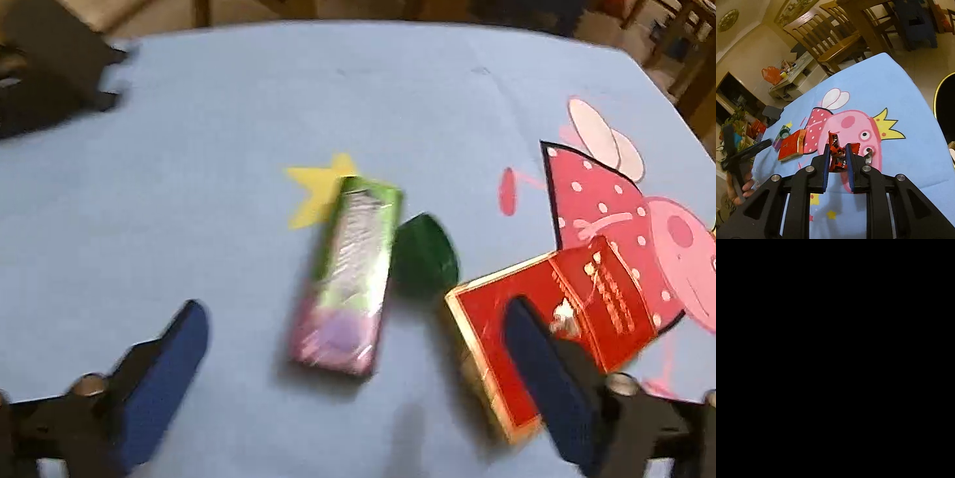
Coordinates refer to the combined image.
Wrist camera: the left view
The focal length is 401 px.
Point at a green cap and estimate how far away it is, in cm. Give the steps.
Position in the image: (426, 258)
Endpoints: (406, 221), (439, 295)
Span in pixels = sqrt((439 - 406)^2 + (295 - 221)^2) = 81 px
True span: about 3.2 cm
Distance = focal length * true span / span in pixels = 401 * 3.2 / 81 = 15.8 cm
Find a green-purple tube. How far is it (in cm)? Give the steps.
Position in the image: (350, 280)
Endpoints: (317, 268), (387, 282)
Span in pixels = sqrt((387 - 317)^2 + (282 - 268)^2) = 71 px
True span: about 2.6 cm
Distance = focal length * true span / span in pixels = 401 * 2.6 / 71 = 14.7 cm
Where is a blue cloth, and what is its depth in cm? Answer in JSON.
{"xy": [194, 215], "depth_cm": 16.8}
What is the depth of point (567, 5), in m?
1.176
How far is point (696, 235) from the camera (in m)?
0.204
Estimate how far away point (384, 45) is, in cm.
26.0
